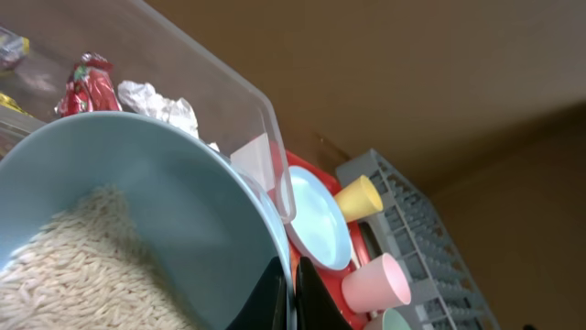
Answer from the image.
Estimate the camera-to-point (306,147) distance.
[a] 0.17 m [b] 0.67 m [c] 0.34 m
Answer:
[b] 0.67 m
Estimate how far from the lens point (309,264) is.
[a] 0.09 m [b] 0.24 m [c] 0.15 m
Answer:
[a] 0.09 m
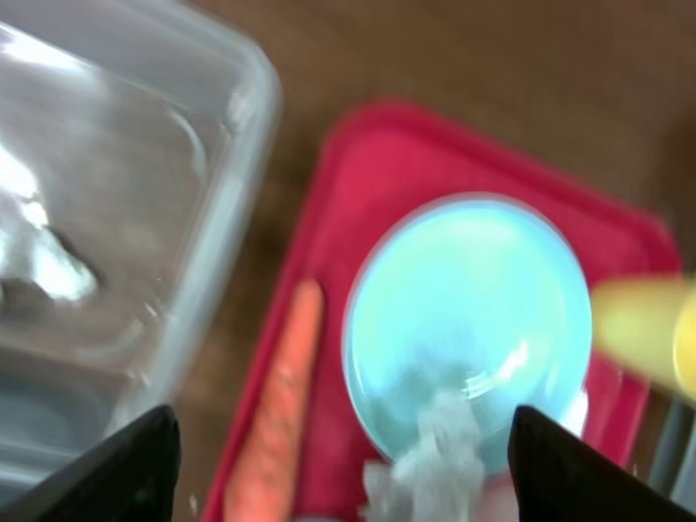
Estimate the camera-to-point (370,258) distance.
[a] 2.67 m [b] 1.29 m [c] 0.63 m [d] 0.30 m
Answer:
[d] 0.30 m
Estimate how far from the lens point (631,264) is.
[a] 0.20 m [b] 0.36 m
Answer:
[b] 0.36 m
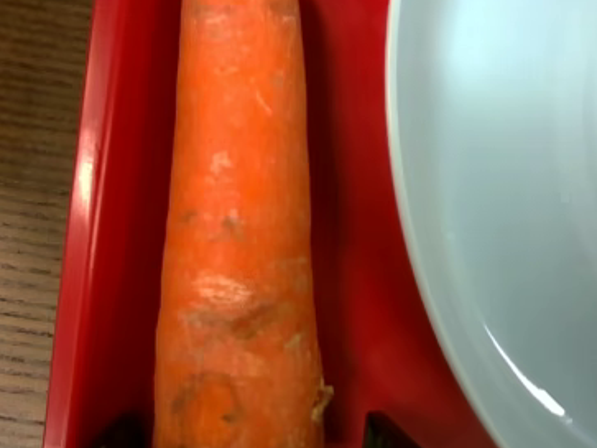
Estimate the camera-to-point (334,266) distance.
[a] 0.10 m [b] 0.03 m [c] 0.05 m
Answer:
[a] 0.10 m
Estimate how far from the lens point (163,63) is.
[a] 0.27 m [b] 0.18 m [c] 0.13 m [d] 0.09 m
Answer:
[d] 0.09 m
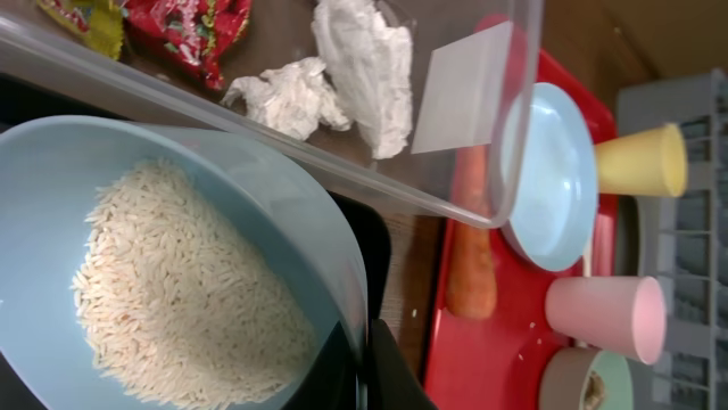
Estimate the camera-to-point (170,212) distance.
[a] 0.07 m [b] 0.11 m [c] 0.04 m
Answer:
[b] 0.11 m
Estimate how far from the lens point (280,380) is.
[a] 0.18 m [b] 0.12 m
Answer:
[b] 0.12 m
